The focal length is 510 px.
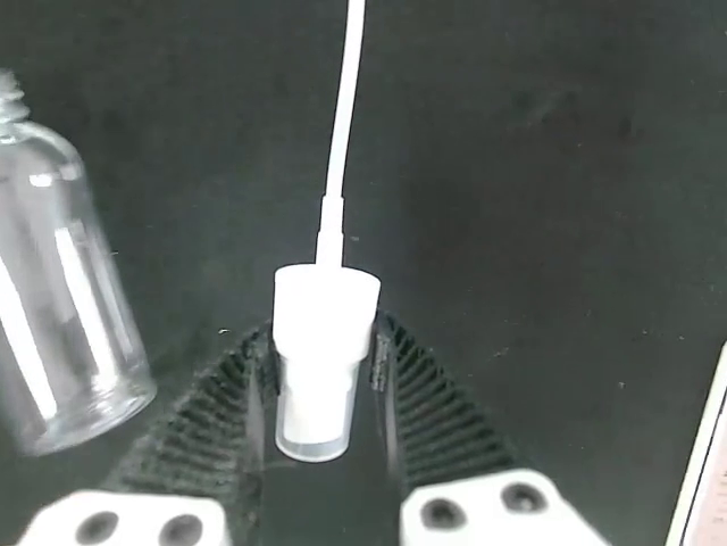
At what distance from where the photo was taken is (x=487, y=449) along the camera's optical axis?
3.58 inches

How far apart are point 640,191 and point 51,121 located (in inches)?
9.27

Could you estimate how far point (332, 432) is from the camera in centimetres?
12.2

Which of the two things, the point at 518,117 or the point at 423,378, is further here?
the point at 518,117

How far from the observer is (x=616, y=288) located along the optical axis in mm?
231

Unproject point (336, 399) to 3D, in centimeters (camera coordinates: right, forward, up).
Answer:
(-0.5, 12.1, -3.1)

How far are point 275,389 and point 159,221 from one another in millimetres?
96

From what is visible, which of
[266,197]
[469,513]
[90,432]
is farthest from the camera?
[266,197]

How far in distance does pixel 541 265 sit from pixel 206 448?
0.171 meters

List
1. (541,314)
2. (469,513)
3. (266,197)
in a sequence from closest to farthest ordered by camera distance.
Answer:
(469,513) < (266,197) < (541,314)

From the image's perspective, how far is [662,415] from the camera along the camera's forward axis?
0.246m

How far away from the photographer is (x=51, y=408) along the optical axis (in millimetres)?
160

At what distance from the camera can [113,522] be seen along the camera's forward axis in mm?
76

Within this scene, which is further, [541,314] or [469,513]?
[541,314]

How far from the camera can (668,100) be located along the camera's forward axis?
0.740 feet

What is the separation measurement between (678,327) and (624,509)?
0.091 metres

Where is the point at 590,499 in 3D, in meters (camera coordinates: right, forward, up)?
(0.110, 0.243, -0.109)

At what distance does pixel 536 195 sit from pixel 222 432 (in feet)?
0.555

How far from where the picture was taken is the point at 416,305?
0.212 meters

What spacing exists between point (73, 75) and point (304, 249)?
99 millimetres

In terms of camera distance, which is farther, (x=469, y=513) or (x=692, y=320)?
(x=692, y=320)

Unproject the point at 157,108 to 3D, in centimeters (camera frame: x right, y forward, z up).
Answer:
(-7.0, 18.3, 5.6)

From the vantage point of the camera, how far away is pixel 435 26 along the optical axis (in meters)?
0.199
